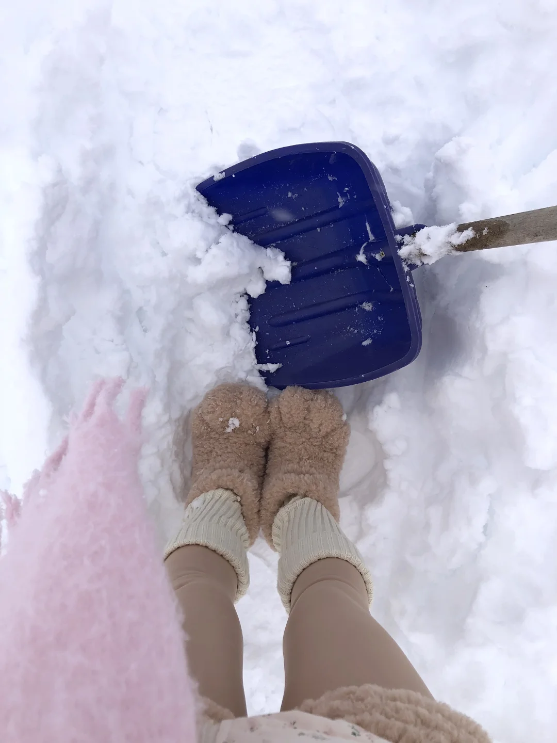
Question: Now find how far the knit sock at column 310, row 543 is from the cream ribbed sock cuff at column 216, row 532. No need to be exact.
Answer: 123 mm

Question: How wide is the knit sock at column 310, row 543, so I know how far to open the claw? No need to be exact.
Answer: 119 mm

Question: What's the biggest dimension of the blue plastic shovel blade? No need to be exact.
Answer: 341 mm

Question: How wide is the cream ribbed sock cuff at column 216, row 532, for grasping purposes? No need to be exact.
Answer: 118 mm

Question: From where this photo was taken, how far away is the blue plastic shovel blade? No need to be exact.
Answer: 920 mm

